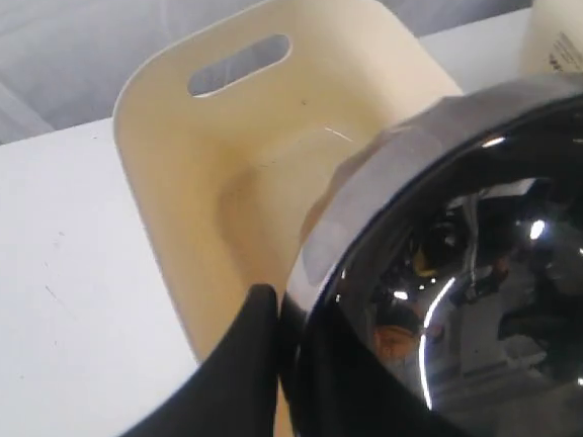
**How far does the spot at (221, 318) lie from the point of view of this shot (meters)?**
0.269 m

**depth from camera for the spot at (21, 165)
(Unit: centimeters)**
45.6 cm

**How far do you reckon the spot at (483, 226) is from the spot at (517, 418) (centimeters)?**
5.2 cm

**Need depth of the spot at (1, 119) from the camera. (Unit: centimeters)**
53.6 cm

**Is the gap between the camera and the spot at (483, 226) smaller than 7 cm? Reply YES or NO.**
NO

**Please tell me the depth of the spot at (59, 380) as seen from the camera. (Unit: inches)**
14.9 in

